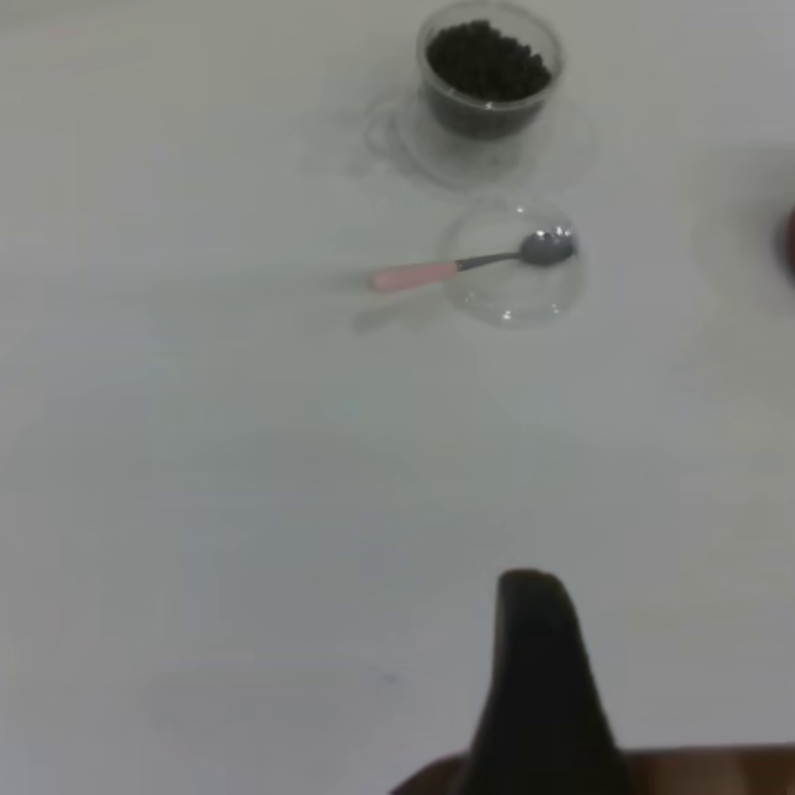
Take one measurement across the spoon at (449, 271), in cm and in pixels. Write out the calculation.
Real size: about 12.6 cm
Edges: (376, 290), (574, 240)
Size in the image = sqrt((574 - 376)^2 + (290 - 240)^2) = 204 px
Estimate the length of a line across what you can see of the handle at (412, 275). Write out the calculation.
Real size: about 5.4 cm
Edges: (369, 282), (458, 269)
Size in the image = sqrt((458 - 369)^2 + (282 - 269)^2) = 90 px
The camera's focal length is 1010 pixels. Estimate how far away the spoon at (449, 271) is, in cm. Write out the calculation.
Depth = focal length * real size / size in the image = 1010 * 12.6 / 204 = 62.4 cm
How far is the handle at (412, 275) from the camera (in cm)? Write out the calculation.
Depth = focal length * real size / size in the image = 1010 * 5.4 / 90 = 60.6 cm
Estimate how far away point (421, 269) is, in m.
0.597
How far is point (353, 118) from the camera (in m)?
0.649
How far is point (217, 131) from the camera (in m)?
0.636
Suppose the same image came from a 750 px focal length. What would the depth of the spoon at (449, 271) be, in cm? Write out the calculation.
Depth = focal length * real size / size in the image = 750 * 12.6 / 204 = 46.3 cm
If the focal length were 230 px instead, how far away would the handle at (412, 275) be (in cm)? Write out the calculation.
Depth = focal length * real size / size in the image = 230 * 5.4 / 90 = 13.8 cm
